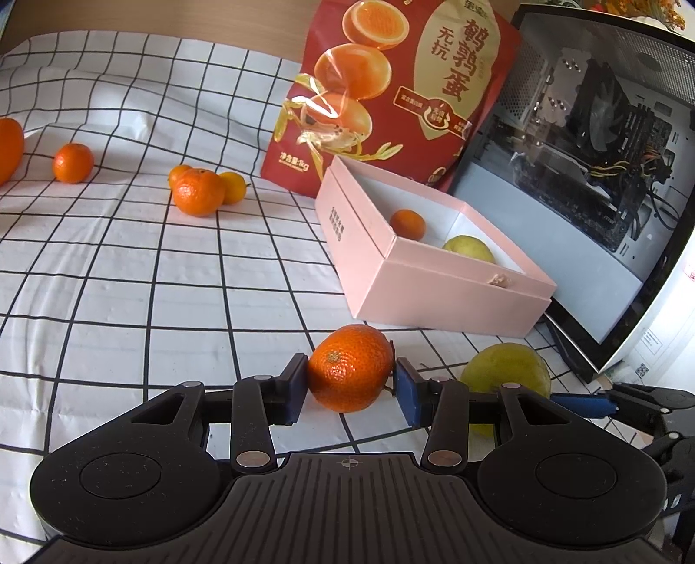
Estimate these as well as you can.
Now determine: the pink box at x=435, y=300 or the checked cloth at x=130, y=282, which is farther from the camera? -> The pink box
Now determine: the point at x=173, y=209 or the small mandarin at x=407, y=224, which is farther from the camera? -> The small mandarin at x=407, y=224
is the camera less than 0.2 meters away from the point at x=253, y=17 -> No
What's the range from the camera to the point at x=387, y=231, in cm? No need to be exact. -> 20 centimeters
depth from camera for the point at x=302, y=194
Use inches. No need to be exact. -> 15 inches
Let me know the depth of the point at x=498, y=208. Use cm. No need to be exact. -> 39 centimeters
